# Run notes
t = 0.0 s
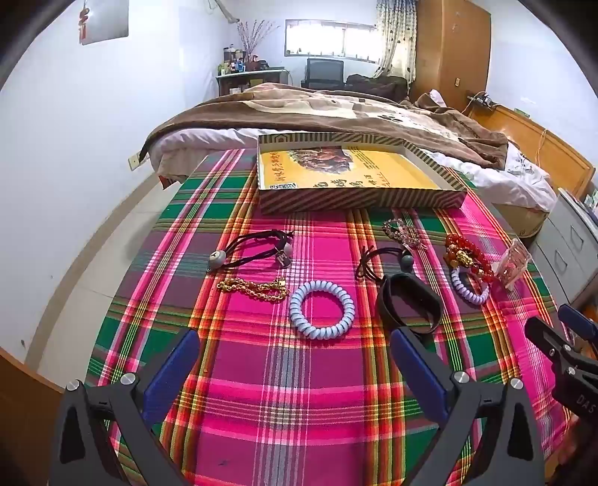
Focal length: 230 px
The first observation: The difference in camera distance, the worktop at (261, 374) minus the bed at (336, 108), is -0.816 meters.
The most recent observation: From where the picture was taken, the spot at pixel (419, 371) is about 0.074 meters away.
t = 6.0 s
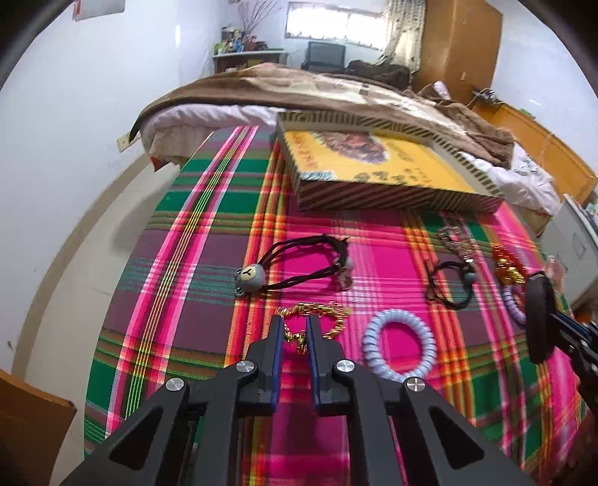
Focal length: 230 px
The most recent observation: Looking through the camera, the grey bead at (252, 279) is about 0.147 meters away.
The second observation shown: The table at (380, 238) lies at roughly 0.199 meters from the camera.
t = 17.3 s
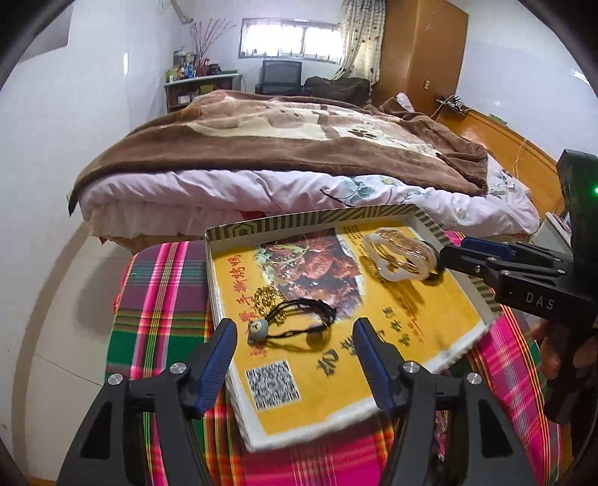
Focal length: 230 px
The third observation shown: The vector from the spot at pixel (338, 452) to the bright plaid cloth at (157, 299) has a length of 0.236 meters.
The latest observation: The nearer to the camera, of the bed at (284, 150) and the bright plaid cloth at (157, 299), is the bright plaid cloth.
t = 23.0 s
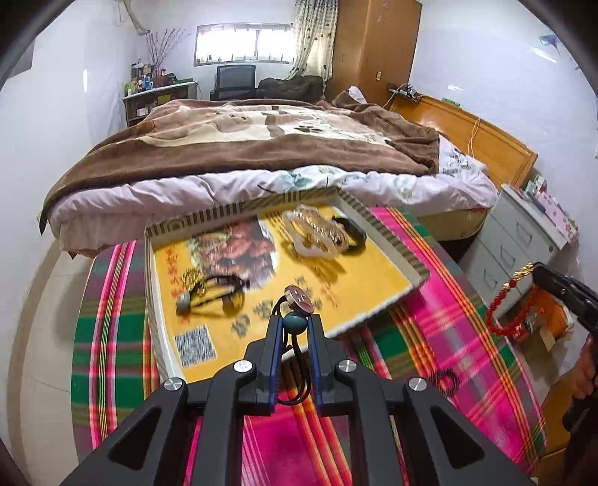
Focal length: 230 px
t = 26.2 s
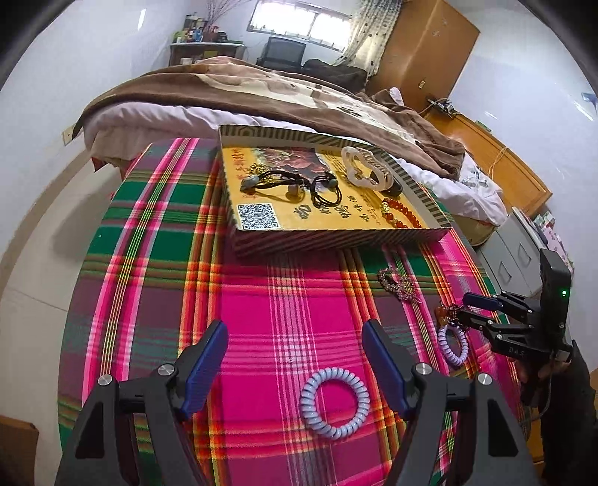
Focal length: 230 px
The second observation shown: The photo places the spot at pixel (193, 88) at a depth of 0.571 meters.
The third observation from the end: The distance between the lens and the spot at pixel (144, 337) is 0.188 meters.
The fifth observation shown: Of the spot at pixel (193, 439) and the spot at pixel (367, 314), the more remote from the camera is the spot at pixel (367, 314).
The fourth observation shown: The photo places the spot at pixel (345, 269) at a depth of 0.301 meters.
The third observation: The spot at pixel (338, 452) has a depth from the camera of 0.140 meters.
